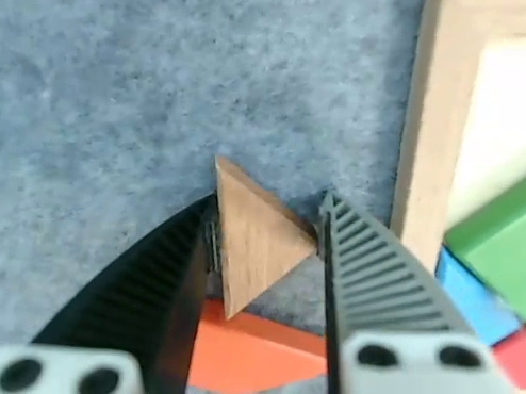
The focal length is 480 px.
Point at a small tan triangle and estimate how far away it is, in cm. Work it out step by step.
Position in the image: (264, 239)
Edges: (220, 237), (305, 232)
Size in the image = √((305 - 220)² + (237 - 232)²) = 85 px
Actual size ≈ 2.2 cm
Distance from the camera = focal length · actual size / size in the image = 480 · 2.2 / 85 = 12.4 cm
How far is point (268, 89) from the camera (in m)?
0.111
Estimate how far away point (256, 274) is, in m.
0.124
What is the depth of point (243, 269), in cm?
12.3
